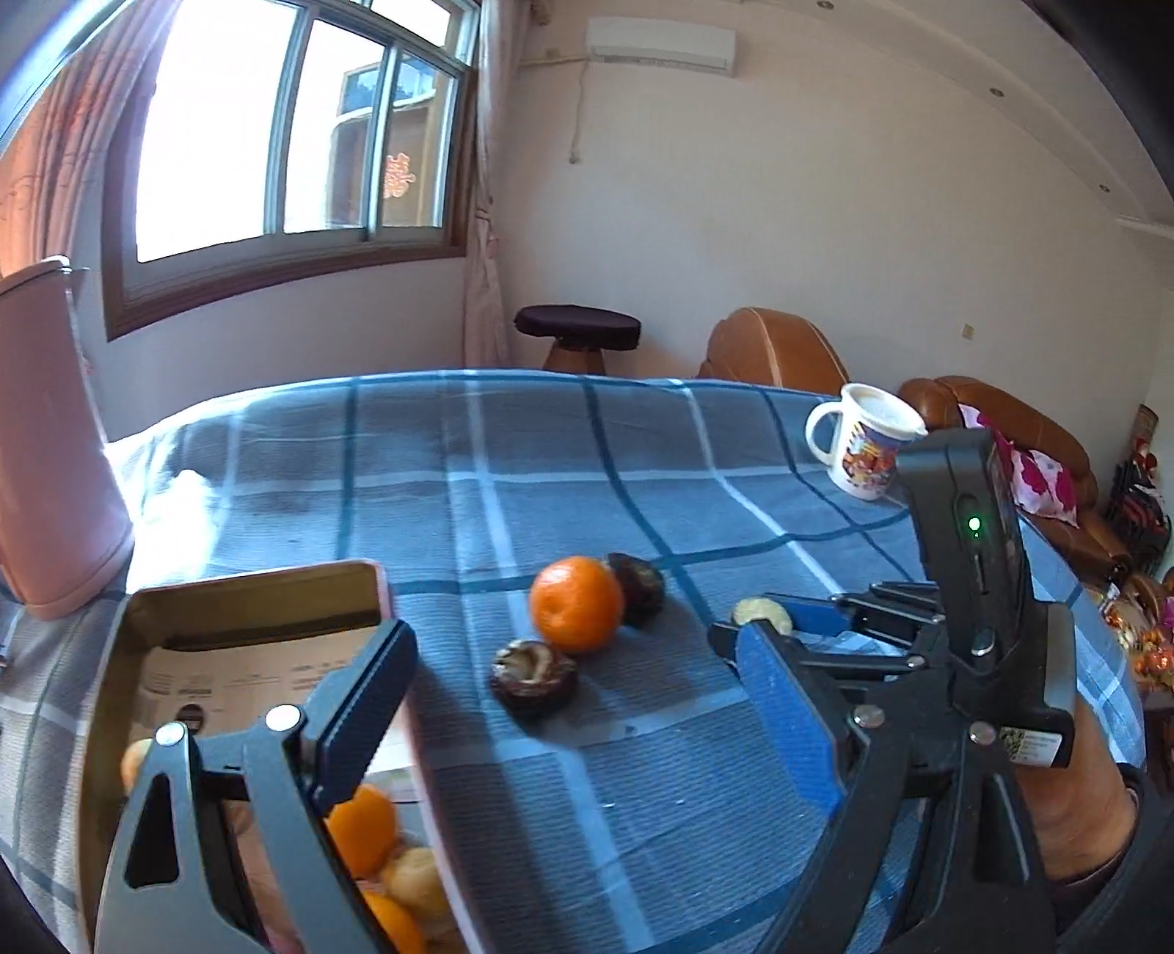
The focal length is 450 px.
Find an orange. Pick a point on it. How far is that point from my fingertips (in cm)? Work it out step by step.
Where the fingertips would meet: at (573, 619), depth ≈ 13.1 cm
Orange: at (577, 597), depth ≈ 20.2 cm
Forward = object depth - fingertip depth = 20.2 - 13.1 = 7.1 cm
Right of the fingertips ≈ 0.2 cm
Down from the fingertips ≈ 0.9 cm
Straight-line distance = √(forward² + right² + down²) = √(7.1² + 0.2² + 0.9²) = 7.2 cm
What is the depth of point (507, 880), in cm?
11.8
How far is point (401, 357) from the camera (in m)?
1.769
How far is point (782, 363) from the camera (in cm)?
119.2
